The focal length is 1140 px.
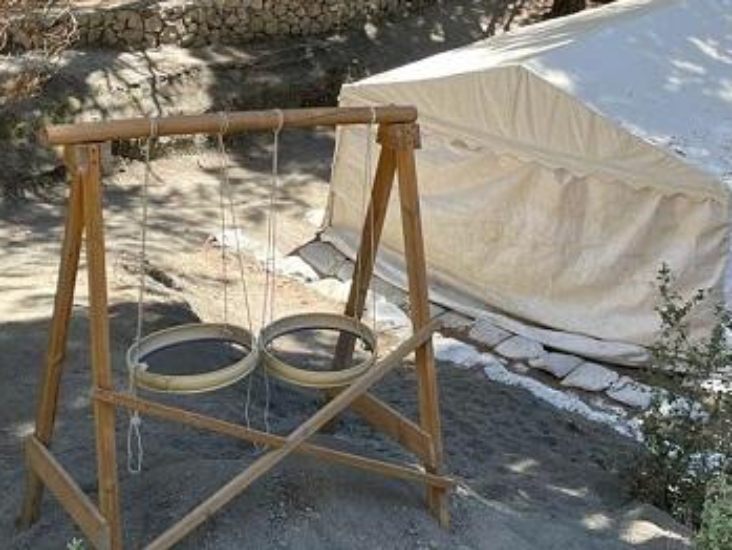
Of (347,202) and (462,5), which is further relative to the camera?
(462,5)

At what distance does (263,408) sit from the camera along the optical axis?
5.13 metres

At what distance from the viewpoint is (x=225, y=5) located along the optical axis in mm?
11510

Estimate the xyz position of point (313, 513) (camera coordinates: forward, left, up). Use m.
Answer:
(3.76, 0.17, -0.77)

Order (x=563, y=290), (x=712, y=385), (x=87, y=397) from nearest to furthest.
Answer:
(x=87, y=397) < (x=712, y=385) < (x=563, y=290)

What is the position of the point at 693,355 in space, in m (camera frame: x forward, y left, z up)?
(5.04, -1.44, -0.35)

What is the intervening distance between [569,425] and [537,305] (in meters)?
1.36

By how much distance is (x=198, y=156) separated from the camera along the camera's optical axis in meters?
10.2

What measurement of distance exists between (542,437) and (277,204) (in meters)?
3.99

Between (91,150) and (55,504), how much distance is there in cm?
135

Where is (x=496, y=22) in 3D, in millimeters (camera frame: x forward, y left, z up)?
(13810, -1600, 3106)

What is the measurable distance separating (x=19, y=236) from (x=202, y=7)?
12.8 feet

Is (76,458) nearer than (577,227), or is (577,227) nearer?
(76,458)

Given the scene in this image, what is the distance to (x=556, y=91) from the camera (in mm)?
6965

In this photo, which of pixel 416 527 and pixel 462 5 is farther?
pixel 462 5

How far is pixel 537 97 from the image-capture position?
7.09 metres

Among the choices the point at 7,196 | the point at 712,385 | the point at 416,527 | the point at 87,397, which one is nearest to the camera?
the point at 416,527

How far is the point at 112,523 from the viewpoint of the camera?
3.34 metres

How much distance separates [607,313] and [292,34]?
20.0ft

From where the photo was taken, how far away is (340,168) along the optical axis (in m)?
8.39

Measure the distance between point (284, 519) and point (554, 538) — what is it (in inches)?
39.8

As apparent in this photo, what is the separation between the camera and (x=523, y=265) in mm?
7485

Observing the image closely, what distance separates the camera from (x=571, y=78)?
7103 mm
